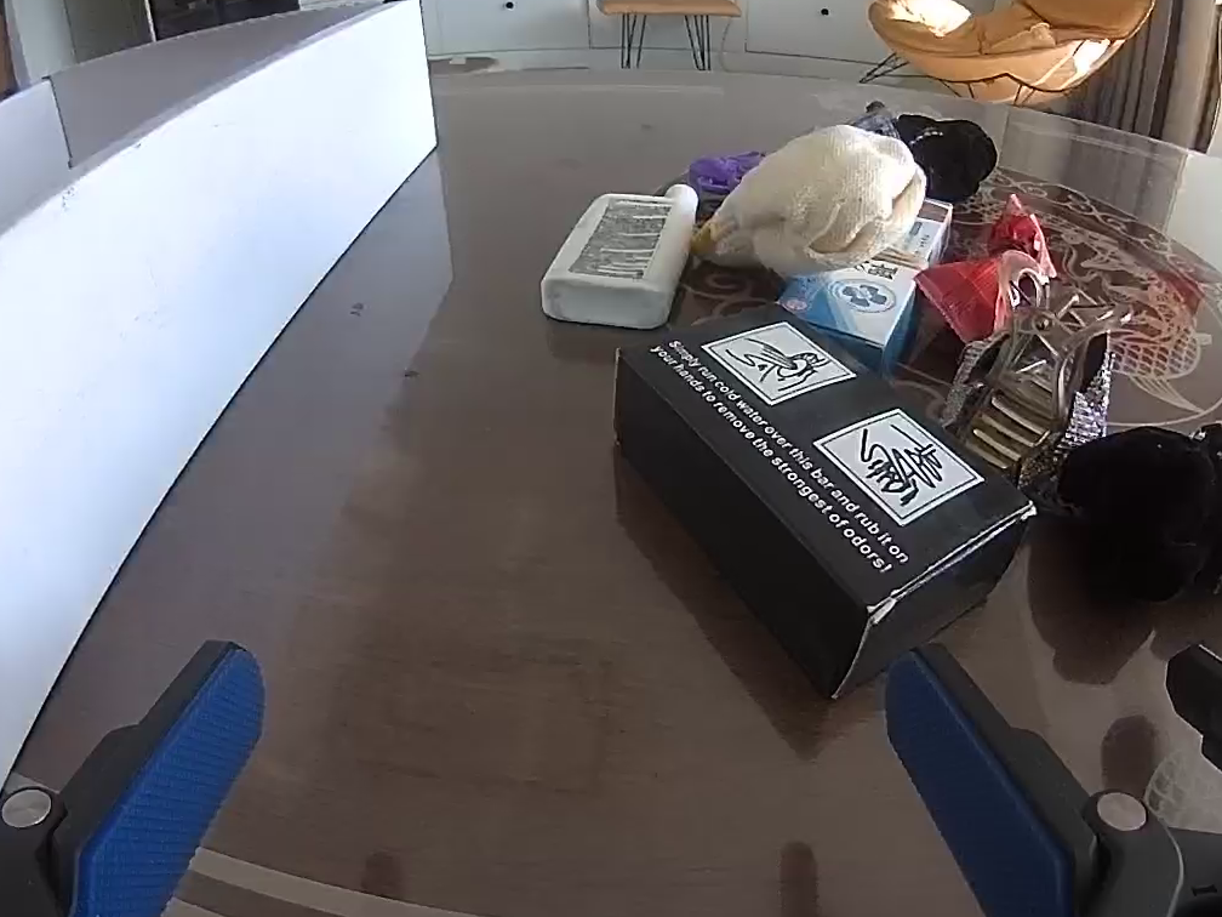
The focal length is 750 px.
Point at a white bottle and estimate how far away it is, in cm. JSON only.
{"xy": [617, 256], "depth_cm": 28.0}
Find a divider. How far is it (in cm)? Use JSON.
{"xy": [16, 345], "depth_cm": 14.3}
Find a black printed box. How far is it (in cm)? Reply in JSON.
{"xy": [816, 479], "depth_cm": 15.8}
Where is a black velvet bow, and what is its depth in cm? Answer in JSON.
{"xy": [1193, 510], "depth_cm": 13.8}
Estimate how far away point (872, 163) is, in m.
0.215
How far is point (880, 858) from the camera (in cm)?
12.3
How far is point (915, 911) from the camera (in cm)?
11.2
